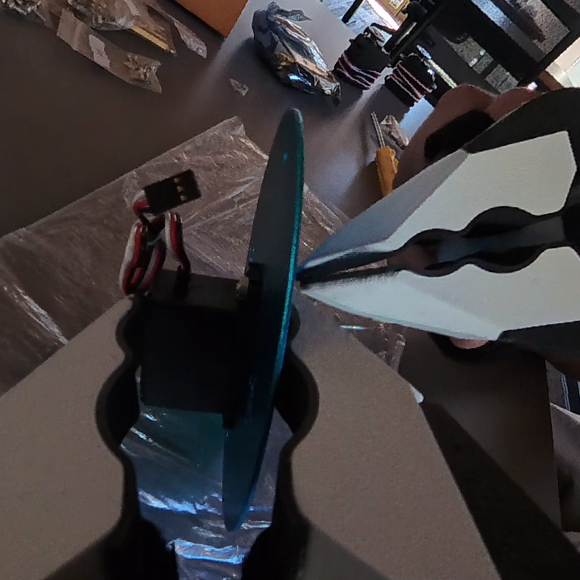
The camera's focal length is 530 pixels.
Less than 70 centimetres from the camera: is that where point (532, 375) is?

Yes

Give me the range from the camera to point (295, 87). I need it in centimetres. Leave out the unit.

46.8

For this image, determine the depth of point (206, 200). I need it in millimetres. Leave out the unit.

288

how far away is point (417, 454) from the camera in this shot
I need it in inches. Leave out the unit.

3.3

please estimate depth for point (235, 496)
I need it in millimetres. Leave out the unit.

123

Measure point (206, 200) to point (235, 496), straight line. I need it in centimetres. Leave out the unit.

19.4

